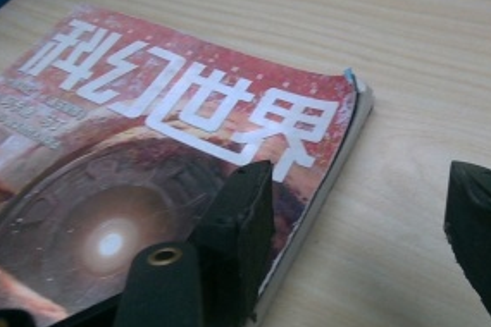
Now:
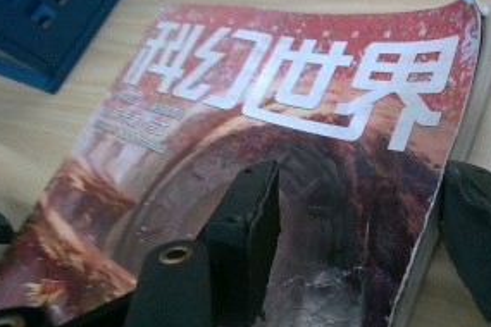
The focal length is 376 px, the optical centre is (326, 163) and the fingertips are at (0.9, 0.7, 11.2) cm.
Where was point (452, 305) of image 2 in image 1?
[298, 306]
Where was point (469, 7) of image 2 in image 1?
[349, 85]
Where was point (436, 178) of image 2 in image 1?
[302, 207]
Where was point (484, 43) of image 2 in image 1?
[356, 113]
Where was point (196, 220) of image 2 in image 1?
[82, 217]
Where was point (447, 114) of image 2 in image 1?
[319, 160]
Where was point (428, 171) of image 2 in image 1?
[297, 201]
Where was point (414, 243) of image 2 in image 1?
[276, 256]
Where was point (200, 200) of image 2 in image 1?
[89, 199]
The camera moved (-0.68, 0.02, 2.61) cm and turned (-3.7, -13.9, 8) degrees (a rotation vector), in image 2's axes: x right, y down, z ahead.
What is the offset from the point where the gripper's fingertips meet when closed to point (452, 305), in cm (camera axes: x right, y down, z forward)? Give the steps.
In image 1: (298, 306)
Lens distortion: small
Without the rotation = (298, 306) rotated by (3.7, 13.9, -8) degrees = (408, 277)
Disparity in x = 408 − 452 = -44 px
Pixels from centre = 408 − 326 = 82 px
Depth = (focal length × move right − pixels from centre × move ahead) / disparity = (376 × (-0.68) − 82 × 2.61) / (-44) = (-255.68 − 214.02) / (-44) = -469.7 / (-44) = 10.7 cm
Right of the camera = (x − centre x) × depth / focal length = (452 − 326) × 10.7 / 376 = 3.6 cm
Down from the camera = (y − centre y) × depth / focal length = (305 − 163) × 10.7 / 376 = 4.0 cm
From the fingertips = (right, down, depth) − fingertips = (3.6, 4.0, 10.7) − (0.9, 0.7, 11.2) = (2.7, 3.3, -0.5) cm
Between the fingers? no
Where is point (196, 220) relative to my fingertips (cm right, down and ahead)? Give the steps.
In image 1: (82, 217)
Lens distortion: small
Without the rotation = (82, 217) rotated by (3.7, 13.9, -8) degrees = (204, 211)
Disparity in y = 211 − 220 = -9 px, too small to triangulate
Depth by eye ≈ 13.7 cm
Right of the camera = (x − centre x) × depth / focal length = (196 − 326) × 13.7 / 376 = -4.7 cm
Down from the camera = (y − centre y) × depth / focal length = (220 − 163) × 13.7 / 376 = 2.1 cm
From the fingertips = (right, down, depth) − fingertips = (-4.7, 2.1, 13.7) − (0.9, 0.7, 11.2) = (-5.6, 1.4, 2.5) cm
Between the fingers? no
